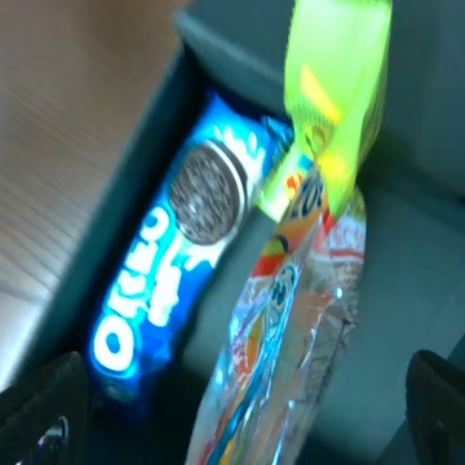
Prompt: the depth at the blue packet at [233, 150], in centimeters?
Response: 18.5 centimeters.

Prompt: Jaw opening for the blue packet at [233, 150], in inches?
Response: Close to 1.6 inches.

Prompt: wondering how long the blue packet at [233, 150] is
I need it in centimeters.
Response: Around 15.3 centimeters, longest side.

